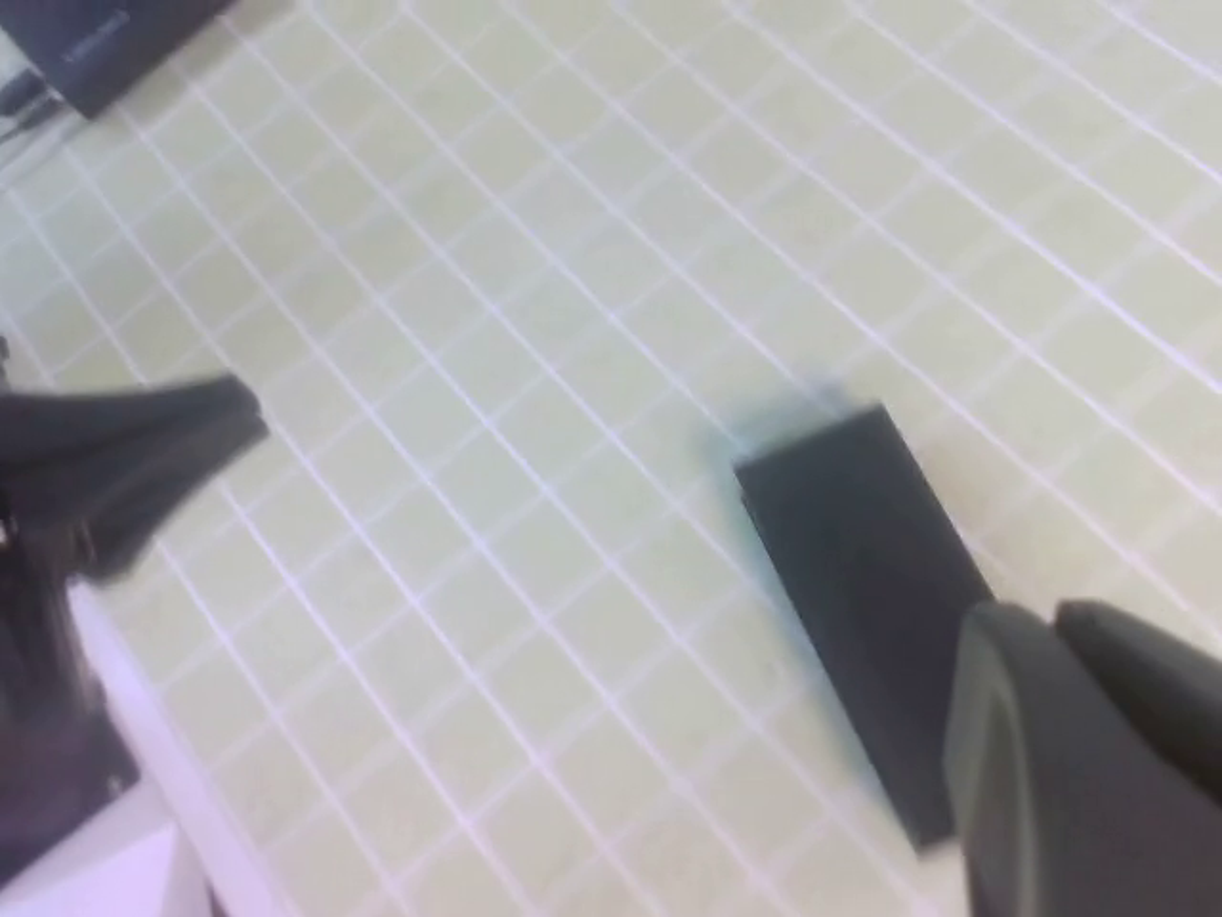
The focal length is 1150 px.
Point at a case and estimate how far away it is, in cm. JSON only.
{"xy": [850, 554], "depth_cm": 46.3}
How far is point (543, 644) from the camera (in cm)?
52.3
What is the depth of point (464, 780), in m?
0.51
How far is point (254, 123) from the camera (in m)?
0.67
